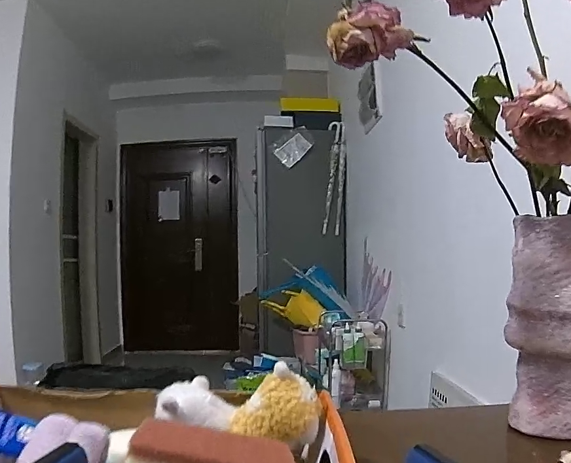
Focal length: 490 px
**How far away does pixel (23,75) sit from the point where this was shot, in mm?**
I'd estimate 2636 mm.

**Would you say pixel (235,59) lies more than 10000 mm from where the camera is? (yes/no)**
No.

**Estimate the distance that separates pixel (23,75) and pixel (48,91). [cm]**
44.2 cm

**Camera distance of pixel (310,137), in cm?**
Estimated at 311.3 cm.

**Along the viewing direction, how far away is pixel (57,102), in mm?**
It's 3231 mm away.

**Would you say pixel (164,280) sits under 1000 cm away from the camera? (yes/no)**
Yes.

